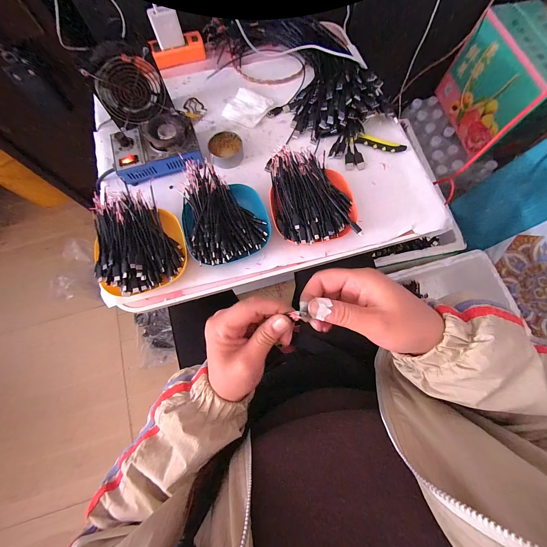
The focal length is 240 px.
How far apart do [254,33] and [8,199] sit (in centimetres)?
121.1

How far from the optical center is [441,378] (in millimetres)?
211

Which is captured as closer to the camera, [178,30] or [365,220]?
[365,220]

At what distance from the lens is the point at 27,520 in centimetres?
81.2

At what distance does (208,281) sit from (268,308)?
0.217 metres

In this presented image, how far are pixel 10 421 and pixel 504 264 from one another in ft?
5.537

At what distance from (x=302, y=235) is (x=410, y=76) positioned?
0.818 metres

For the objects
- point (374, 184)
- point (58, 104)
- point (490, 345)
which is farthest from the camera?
point (58, 104)

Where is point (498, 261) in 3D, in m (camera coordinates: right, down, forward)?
(0.650, -0.036, 0.704)

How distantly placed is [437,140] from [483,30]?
0.270 m

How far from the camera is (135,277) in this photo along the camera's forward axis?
1.188ft

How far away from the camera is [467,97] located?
0.755 meters

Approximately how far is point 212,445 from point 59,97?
31.77 inches

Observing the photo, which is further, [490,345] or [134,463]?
[134,463]

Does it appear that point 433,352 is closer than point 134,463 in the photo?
Yes

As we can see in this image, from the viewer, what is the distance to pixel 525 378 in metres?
0.193

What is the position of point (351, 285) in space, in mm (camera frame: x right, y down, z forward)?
(70, 11, 218)

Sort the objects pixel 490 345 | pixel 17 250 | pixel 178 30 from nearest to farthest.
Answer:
pixel 490 345 < pixel 178 30 < pixel 17 250

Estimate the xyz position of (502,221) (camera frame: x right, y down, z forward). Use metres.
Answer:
(0.627, -0.141, 0.666)

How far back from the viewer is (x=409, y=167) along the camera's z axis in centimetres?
45.8

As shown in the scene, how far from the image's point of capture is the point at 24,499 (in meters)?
0.811

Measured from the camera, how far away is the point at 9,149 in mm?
702

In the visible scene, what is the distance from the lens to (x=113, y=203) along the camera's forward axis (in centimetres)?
39.7
